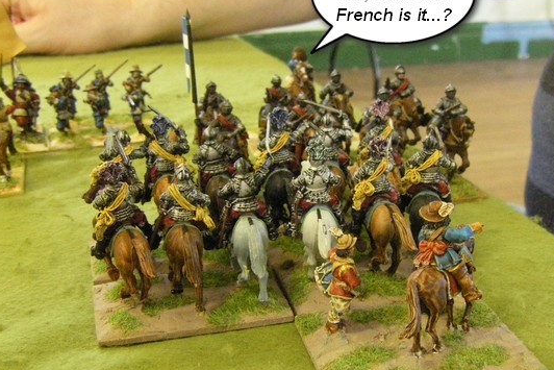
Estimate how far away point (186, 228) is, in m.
0.28
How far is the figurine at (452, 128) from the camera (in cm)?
38.4
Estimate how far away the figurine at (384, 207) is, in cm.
31.6
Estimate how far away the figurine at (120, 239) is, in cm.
28.9
